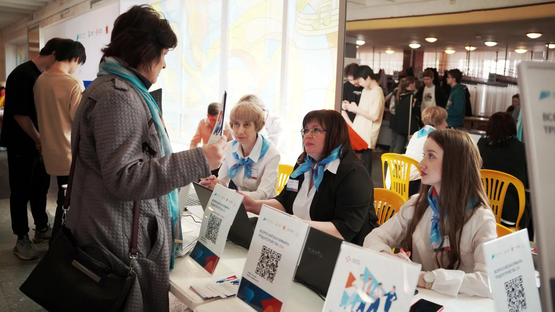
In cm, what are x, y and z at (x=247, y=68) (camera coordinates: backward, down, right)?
(-568, -114, -39)

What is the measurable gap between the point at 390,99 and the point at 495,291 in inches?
148

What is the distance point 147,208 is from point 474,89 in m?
3.49

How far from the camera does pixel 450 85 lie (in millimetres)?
4156

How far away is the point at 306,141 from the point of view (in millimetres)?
2207

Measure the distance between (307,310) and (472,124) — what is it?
325cm

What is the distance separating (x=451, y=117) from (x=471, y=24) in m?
0.85

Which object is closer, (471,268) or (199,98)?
(471,268)

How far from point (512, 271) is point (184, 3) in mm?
6661

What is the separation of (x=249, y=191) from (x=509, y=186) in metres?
2.02

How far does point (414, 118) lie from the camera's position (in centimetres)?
445

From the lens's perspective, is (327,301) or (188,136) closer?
(327,301)

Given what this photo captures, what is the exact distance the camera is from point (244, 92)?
19.0ft

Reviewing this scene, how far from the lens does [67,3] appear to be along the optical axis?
9.94m

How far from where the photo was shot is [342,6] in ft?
14.7

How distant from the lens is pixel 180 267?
1711mm

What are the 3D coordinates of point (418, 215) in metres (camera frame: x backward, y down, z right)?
(-1.91, 0.26, 0.62)

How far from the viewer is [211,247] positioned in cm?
162

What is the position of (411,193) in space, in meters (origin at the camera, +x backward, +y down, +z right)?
(-4.04, 0.35, 1.24)

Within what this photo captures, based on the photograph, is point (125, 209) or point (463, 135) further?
point (463, 135)

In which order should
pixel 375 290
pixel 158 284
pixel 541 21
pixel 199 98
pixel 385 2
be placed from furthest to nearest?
pixel 199 98 > pixel 385 2 > pixel 541 21 > pixel 158 284 > pixel 375 290

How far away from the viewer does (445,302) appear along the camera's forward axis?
1.45 m

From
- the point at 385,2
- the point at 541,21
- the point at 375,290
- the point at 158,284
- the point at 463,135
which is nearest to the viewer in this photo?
the point at 375,290
